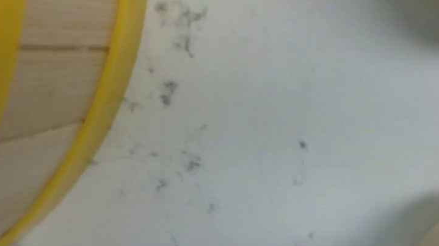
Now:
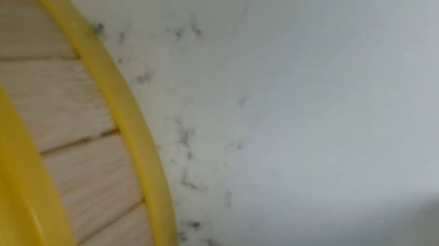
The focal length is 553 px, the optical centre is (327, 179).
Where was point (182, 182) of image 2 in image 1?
out of view
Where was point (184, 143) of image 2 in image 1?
out of view
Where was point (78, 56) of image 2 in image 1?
out of view
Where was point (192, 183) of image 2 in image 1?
out of view
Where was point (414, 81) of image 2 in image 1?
out of view
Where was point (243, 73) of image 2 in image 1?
out of view
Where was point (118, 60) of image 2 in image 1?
out of view
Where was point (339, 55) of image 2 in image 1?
out of view
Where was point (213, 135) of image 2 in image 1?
out of view
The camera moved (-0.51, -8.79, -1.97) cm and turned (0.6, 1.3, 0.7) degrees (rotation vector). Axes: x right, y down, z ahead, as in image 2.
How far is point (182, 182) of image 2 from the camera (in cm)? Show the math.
Same point in image 1: out of view, so can't triangulate
Estimated depth ≈ 15.2 cm
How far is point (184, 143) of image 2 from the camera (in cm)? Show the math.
Same point in image 1: out of view, so can't triangulate
Estimated depth ≈ 15.0 cm
